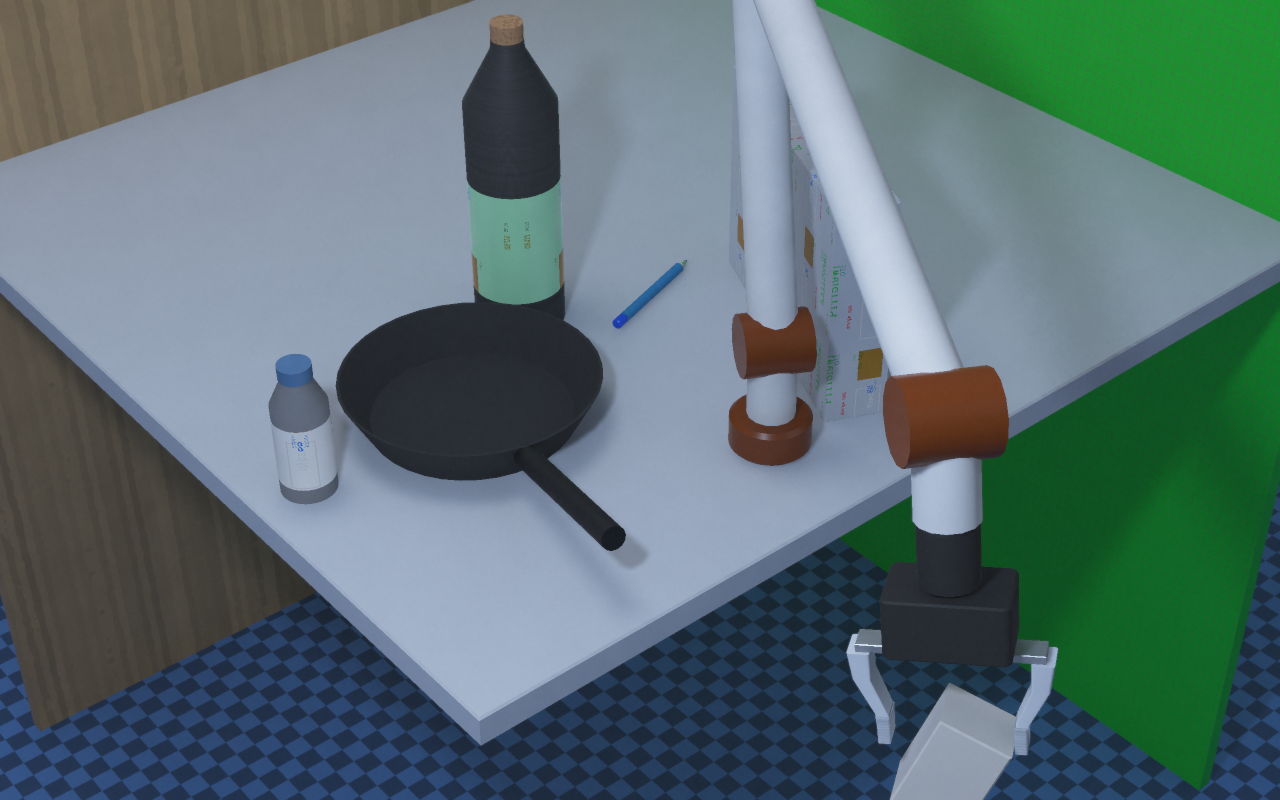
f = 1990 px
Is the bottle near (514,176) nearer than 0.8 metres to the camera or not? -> No
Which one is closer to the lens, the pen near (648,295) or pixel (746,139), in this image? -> pixel (746,139)
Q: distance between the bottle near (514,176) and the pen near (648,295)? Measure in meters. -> 0.22
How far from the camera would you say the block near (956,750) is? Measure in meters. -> 1.28
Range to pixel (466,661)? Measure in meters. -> 1.55
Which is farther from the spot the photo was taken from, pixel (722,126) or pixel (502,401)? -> pixel (722,126)
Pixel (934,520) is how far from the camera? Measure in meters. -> 1.22
